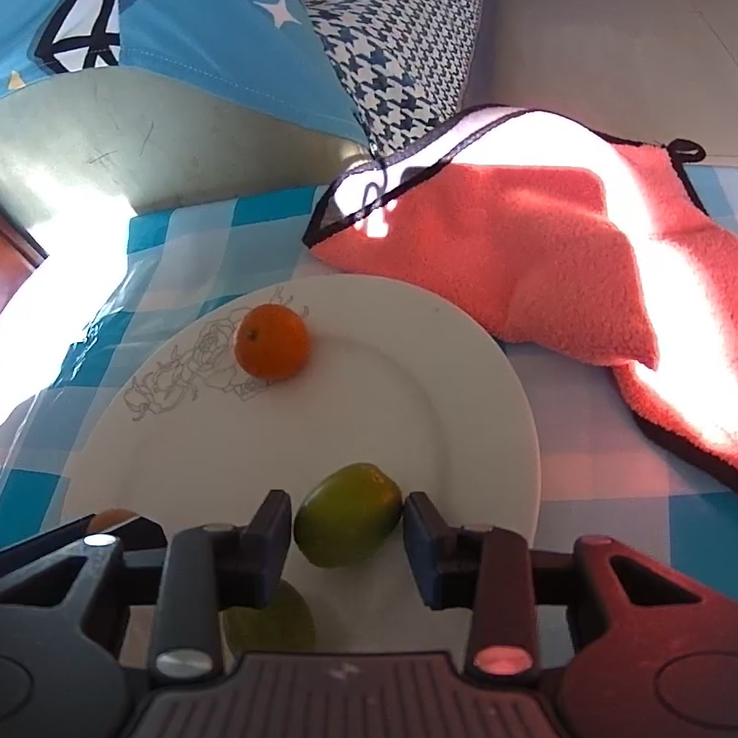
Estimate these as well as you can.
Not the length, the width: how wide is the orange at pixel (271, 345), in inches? 1.2 inches
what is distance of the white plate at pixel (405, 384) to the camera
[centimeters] 20.2 centimeters
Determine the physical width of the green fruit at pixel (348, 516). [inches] 1.2 inches
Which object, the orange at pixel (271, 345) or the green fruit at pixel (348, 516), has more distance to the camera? the orange
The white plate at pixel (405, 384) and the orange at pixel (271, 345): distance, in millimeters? 56 millimeters
